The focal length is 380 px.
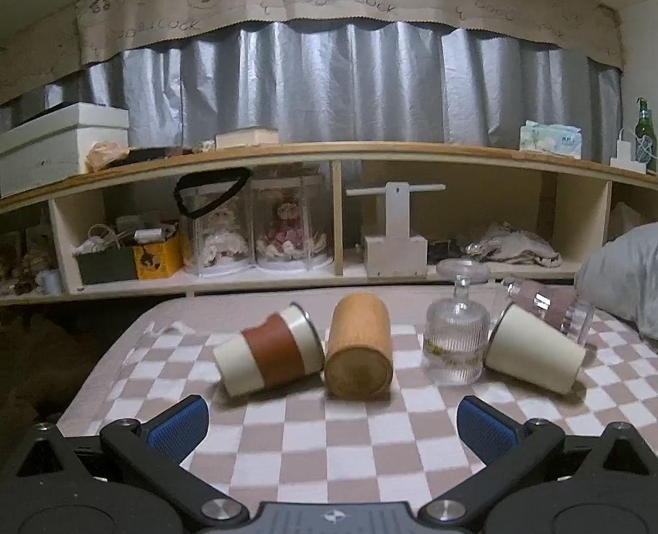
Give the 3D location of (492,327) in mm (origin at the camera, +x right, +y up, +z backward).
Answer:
(182, -65, -392)

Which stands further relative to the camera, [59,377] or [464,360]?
[59,377]

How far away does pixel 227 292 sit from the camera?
2.676 ft

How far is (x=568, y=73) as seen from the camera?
936 millimetres

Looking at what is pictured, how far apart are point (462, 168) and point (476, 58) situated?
1.222ft

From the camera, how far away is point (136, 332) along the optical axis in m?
0.646

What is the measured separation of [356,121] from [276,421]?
35.34 inches

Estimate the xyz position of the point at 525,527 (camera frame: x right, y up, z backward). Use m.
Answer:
(0.033, -0.042, -0.045)

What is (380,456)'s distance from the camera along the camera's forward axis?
28.9cm

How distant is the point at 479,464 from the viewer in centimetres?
26.9

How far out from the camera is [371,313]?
0.410 meters

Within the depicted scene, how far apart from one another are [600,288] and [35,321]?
1356 mm

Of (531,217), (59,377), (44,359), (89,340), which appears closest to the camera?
(59,377)

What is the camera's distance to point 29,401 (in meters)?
0.427

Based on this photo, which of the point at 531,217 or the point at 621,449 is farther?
the point at 531,217

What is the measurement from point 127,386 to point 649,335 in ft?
2.815

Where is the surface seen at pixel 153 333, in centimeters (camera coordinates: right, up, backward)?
(-28.0, -10.0, -55.5)

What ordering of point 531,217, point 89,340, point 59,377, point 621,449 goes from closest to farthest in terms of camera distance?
point 621,449 → point 59,377 → point 89,340 → point 531,217

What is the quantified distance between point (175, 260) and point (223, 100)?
0.486 meters

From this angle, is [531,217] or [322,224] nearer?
[322,224]

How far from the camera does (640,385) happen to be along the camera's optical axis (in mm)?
326

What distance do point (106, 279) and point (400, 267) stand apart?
71.9 cm

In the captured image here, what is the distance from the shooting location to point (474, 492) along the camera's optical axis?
6.1 cm
